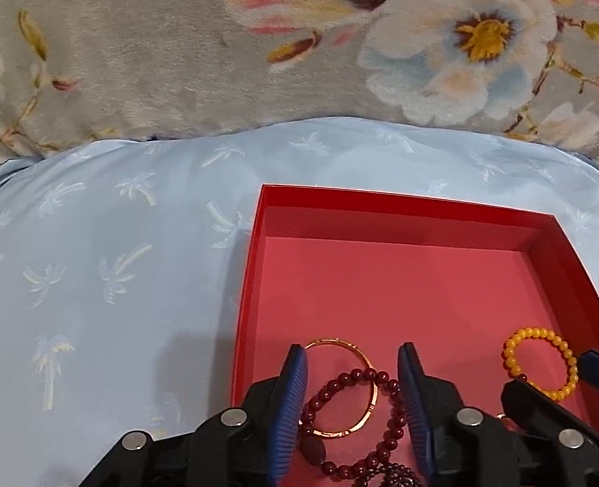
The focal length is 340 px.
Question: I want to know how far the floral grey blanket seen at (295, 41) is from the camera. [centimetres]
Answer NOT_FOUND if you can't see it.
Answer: Roughly 29.3 cm.

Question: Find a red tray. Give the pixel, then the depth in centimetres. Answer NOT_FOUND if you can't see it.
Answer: (406, 214), 23.8 cm

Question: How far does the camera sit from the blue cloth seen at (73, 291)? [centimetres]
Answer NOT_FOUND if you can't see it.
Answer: Depth: 20.8 cm.

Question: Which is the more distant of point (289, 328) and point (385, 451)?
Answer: Point (289, 328) is the more distant one.

